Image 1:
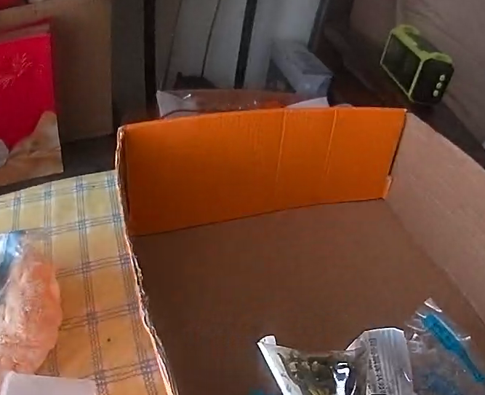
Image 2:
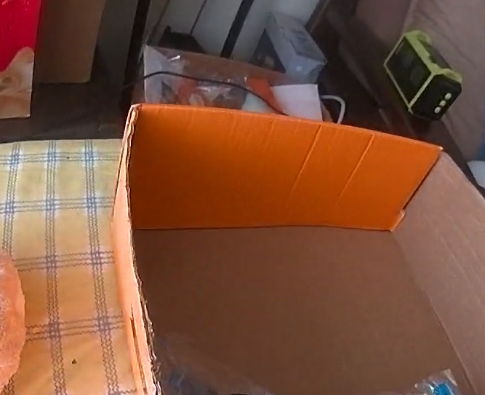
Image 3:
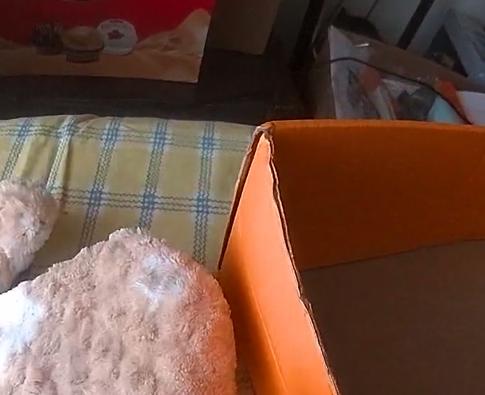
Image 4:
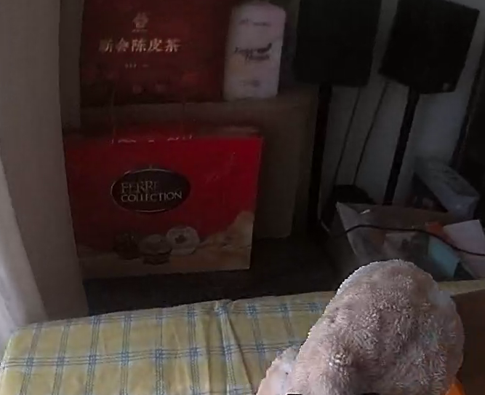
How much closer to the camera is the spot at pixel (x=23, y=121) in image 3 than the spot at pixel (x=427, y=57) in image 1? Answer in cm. 36
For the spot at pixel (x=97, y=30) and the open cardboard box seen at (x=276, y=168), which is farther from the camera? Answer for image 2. spot at pixel (x=97, y=30)
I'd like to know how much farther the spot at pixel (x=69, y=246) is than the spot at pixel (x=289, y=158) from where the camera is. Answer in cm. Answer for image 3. 5
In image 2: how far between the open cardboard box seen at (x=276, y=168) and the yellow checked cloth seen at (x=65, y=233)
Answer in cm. 15
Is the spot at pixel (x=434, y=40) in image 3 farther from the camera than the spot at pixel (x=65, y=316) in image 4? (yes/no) yes
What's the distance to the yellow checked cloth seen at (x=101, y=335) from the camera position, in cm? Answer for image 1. 27
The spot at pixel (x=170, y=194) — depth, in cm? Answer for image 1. 33
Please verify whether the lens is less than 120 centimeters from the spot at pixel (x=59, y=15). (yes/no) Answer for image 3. yes
